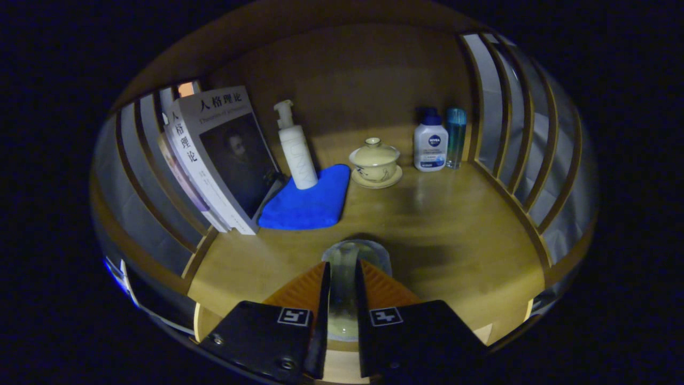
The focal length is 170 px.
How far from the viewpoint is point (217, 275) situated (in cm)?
17.9

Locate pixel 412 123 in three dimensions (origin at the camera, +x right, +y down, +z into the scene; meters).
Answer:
(0.117, -0.149, 0.266)

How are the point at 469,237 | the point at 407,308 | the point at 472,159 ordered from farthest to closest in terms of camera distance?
the point at 472,159
the point at 469,237
the point at 407,308

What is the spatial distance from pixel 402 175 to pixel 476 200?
0.477 feet

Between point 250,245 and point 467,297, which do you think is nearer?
point 467,297

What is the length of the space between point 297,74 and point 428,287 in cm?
39.3

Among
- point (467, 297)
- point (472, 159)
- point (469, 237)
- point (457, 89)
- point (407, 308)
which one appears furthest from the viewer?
point (472, 159)

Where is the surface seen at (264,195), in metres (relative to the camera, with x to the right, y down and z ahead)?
(-0.149, -0.001, 0.288)

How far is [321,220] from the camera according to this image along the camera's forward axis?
0.233 meters

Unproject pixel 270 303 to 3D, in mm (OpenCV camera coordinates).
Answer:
(-44, 71, 72)

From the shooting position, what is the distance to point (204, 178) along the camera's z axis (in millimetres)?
171

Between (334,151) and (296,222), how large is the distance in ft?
0.562

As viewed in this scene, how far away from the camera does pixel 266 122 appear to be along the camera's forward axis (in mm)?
277

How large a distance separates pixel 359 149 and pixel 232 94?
256mm

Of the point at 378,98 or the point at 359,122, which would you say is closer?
the point at 378,98

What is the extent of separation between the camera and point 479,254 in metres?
0.143

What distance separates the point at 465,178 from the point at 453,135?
0.092 metres

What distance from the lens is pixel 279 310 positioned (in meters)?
0.063

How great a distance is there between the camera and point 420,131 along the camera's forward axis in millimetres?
244

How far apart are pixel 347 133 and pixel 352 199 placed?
5.44 inches

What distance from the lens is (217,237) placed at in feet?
0.819

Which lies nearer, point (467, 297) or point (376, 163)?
point (467, 297)

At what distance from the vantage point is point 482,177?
248mm
